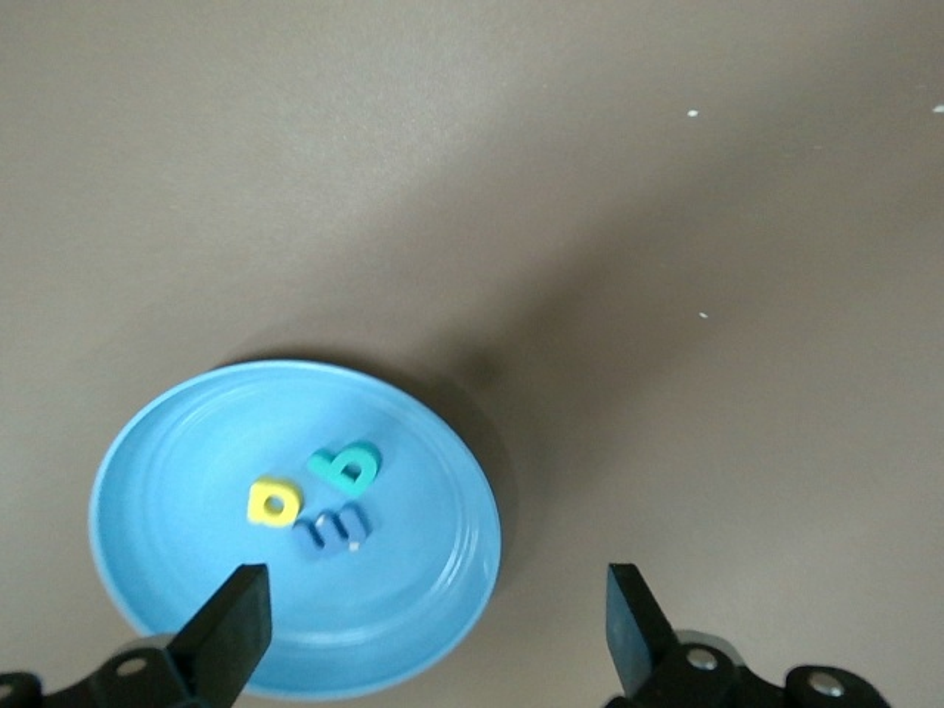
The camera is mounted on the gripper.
Question: Tell me the horizontal and vertical moves to align the end effector with the round blue plate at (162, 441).
Options: right: 13.8cm, then up: 1.5cm | left: 13.8cm, then up: 1.5cm
Answer: left: 13.8cm, then up: 1.5cm

Question: Along the direction of approach, how far does the round blue plate lie ahead of the tips?
Options: 19.2cm | 10.6cm
Answer: 10.6cm

